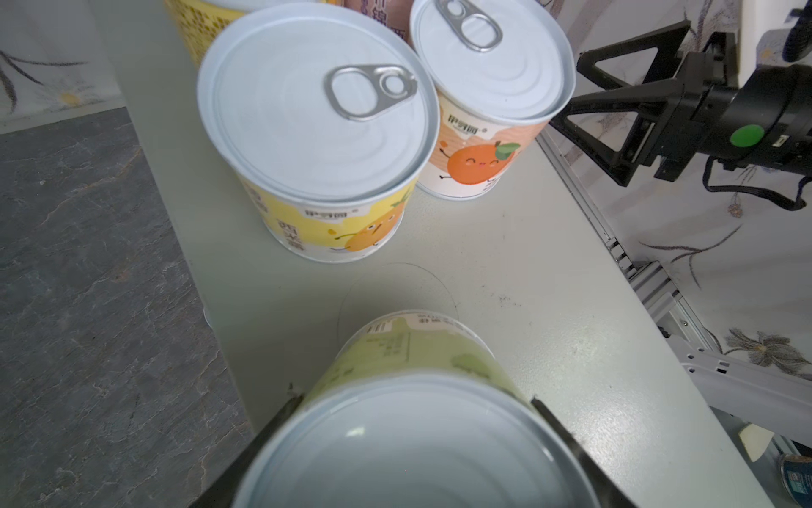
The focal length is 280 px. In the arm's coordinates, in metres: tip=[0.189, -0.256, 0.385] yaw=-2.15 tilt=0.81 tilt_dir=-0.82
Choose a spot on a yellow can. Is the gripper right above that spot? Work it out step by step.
Yellow can: at (201, 20)
Going straight down, the gripper lands at: (392, 398)
Error right in the image ≈ -0.082 m
Error up in the image ≈ 0.127 m
Image right, in the arm's axes = (cos(yaw), sin(yaw)) = (cos(-2.15), sin(-2.15)) = (-0.547, -0.837)
Image up, in the arm's axes = (-sin(yaw), cos(yaw)) = (0.837, -0.547)
Move = error right * image right + error up * image up = -0.082 * (-0.547, -0.837) + 0.127 * (0.837, -0.547) = (0.151, -0.001) m
Goal = tip + move = (0.189, -0.256) + (0.151, -0.001) = (0.340, -0.257) m
Length of the move = sqrt(0.151^2 + (-0.001)^2) = 0.151 m
Lined up (within 0.02 m)? 0.151 >= 0.02, so no
